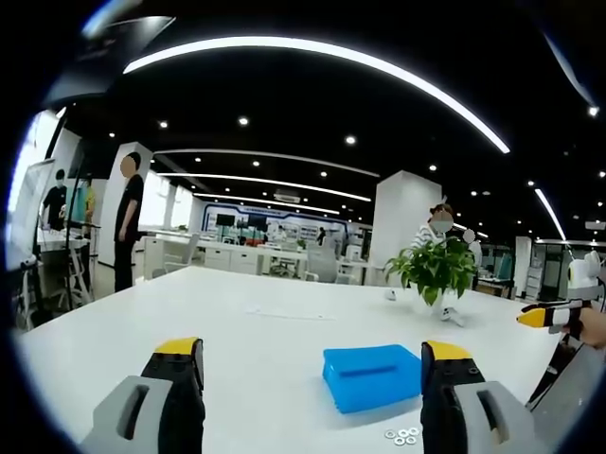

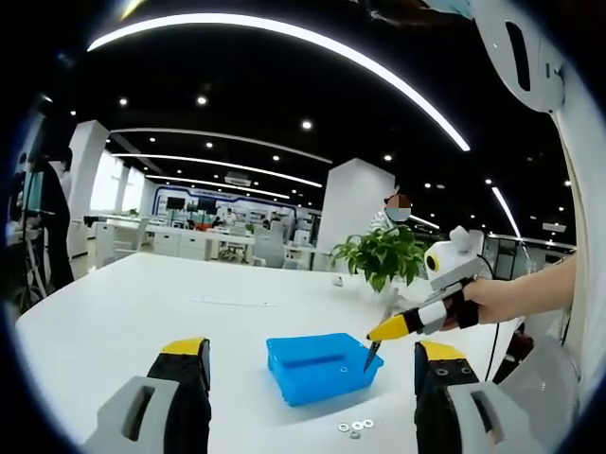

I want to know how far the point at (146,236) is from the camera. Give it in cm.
243 cm
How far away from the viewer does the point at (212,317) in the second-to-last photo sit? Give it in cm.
46 cm
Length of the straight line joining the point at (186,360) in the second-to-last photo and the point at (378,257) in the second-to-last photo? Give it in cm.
362 cm
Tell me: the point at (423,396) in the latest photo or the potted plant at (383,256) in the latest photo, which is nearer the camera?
The point at (423,396) in the latest photo
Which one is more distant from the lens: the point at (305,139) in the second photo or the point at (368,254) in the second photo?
The point at (305,139) in the second photo
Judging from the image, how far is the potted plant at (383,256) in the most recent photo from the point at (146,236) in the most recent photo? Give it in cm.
351 cm
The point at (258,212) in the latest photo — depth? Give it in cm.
494 cm
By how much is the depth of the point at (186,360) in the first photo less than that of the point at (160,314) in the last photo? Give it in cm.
28 cm
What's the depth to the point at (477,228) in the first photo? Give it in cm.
406 cm
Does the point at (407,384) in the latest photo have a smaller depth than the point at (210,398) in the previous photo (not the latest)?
No
